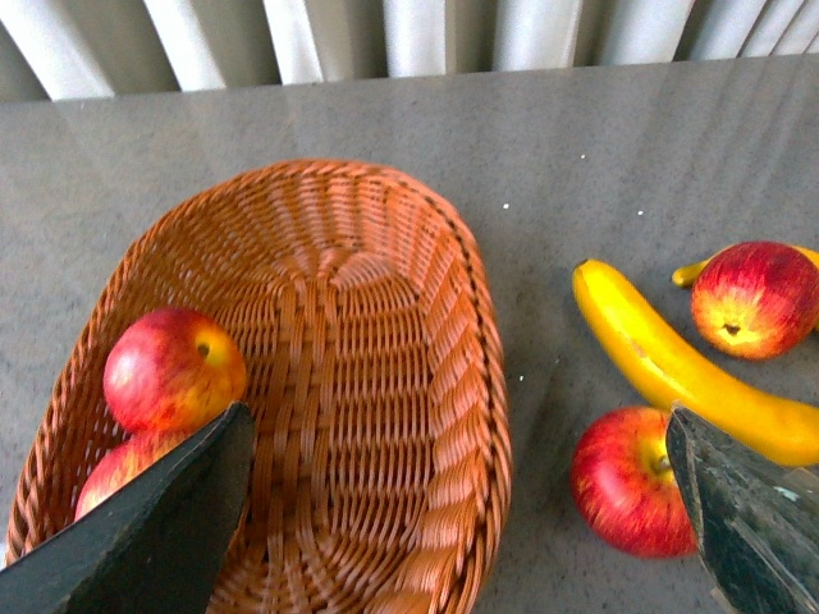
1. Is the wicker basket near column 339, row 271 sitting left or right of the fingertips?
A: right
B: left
B: left
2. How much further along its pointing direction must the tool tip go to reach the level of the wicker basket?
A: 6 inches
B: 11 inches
B: 11 inches
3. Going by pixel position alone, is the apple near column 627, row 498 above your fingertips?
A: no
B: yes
A: no
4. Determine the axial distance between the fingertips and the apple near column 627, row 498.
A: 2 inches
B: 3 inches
B: 3 inches
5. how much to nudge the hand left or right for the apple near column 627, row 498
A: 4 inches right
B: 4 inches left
A: 4 inches right
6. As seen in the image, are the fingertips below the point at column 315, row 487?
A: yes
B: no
B: no
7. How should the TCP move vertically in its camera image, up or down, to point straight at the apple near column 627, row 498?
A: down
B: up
A: down
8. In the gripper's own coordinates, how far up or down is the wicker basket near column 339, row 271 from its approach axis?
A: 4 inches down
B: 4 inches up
A: 4 inches down
